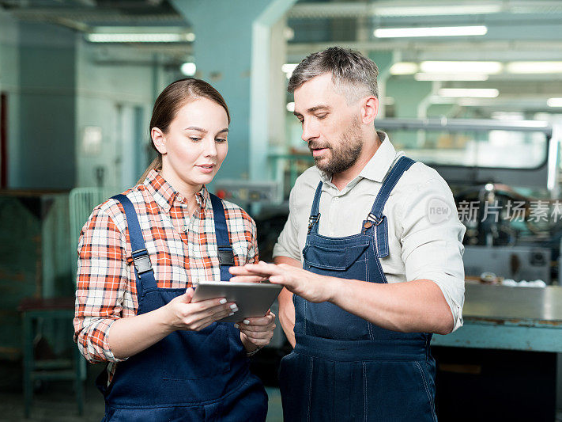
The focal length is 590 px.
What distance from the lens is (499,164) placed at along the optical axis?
409 centimetres

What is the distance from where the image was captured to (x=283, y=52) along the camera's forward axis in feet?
21.4

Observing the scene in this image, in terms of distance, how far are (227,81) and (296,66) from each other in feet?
12.4

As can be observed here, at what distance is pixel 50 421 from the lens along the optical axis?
3157mm

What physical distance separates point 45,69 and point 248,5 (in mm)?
6188

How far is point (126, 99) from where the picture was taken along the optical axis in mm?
11531

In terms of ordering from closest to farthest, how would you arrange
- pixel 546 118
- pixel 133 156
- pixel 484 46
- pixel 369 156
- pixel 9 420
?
pixel 369 156 < pixel 9 420 < pixel 484 46 < pixel 133 156 < pixel 546 118

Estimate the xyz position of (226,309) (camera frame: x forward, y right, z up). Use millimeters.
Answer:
(1152, -106, -191)

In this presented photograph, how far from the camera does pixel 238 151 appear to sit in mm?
5262

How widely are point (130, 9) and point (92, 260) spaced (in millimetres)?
6494

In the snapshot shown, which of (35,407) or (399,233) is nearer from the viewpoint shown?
(399,233)

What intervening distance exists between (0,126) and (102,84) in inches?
78.3

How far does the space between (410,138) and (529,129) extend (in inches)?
358

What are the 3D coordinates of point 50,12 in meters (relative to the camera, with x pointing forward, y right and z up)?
(7.56, -2.92, 2.51)

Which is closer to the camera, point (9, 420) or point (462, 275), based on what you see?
point (462, 275)

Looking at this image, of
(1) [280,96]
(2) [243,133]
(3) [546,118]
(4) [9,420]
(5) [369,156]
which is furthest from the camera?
(3) [546,118]

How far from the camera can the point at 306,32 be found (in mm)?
9621

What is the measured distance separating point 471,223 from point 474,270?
0.26 meters

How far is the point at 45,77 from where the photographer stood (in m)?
9.96

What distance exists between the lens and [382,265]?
136 cm

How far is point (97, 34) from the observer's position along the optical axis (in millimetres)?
9060

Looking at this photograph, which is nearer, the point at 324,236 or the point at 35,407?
the point at 324,236

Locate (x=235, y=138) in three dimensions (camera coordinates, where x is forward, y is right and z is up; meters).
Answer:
(5.14, -0.40, 0.62)
